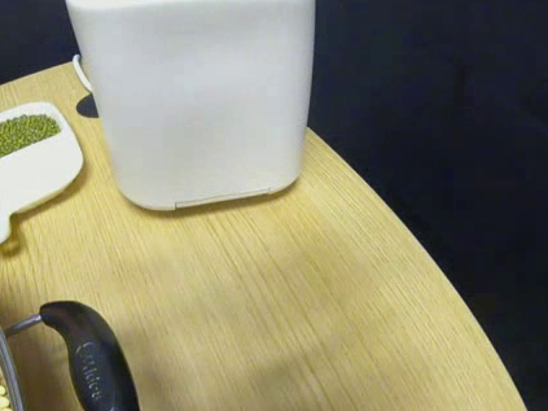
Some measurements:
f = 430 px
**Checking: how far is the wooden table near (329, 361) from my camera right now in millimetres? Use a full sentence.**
The wooden table near (329, 361) appears at a camera distance of 197 millimeters.

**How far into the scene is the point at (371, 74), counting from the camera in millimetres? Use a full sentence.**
The distance from the camera to the point at (371, 74) is 645 millimeters.

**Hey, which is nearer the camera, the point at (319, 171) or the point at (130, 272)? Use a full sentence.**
Between the point at (319, 171) and the point at (130, 272), the lens is nearest to the point at (130, 272).

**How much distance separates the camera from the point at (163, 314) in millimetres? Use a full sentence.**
The camera is separated from the point at (163, 314) by 208 millimeters.

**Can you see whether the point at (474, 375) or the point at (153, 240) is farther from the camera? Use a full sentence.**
Depth comparison of the point at (474, 375) and the point at (153, 240): the farther is the point at (153, 240).

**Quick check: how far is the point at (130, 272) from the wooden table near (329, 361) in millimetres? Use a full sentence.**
Measured in 3D, the distance from the point at (130, 272) to the wooden table near (329, 361) is 126 millimeters.

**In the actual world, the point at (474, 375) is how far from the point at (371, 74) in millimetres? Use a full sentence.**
The point at (474, 375) and the point at (371, 74) are 562 millimeters apart.

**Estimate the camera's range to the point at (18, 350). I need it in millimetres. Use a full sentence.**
Seen from the camera, the point at (18, 350) lies at a depth of 179 millimeters.

